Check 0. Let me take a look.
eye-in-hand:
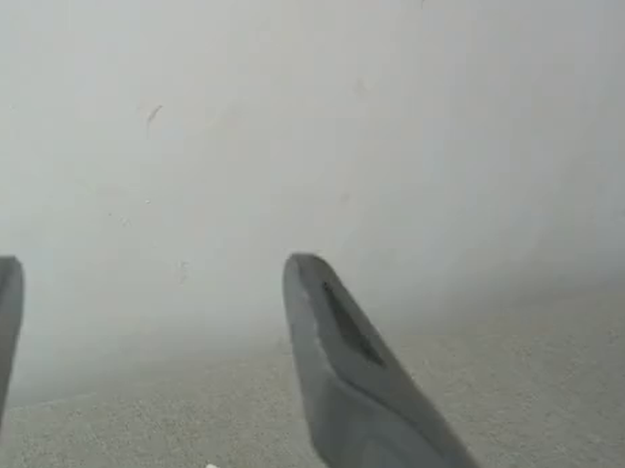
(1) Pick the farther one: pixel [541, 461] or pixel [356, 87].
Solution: Pixel [356, 87]
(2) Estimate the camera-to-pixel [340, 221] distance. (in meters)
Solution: 0.504 m
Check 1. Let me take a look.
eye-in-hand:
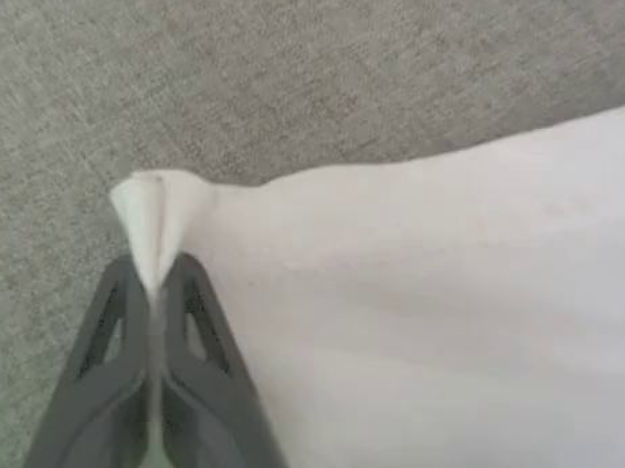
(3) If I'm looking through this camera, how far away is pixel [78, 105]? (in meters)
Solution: 0.122 m
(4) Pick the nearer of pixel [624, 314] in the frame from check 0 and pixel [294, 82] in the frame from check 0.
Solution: Pixel [294, 82] in the frame from check 0
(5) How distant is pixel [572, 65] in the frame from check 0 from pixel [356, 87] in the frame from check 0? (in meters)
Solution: 0.184 m
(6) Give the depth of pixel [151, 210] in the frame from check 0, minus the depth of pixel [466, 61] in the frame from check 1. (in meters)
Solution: 0.278 m
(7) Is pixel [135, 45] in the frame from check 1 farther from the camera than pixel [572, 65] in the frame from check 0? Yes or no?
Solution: No
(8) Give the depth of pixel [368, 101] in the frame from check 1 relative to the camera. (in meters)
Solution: 0.136 m
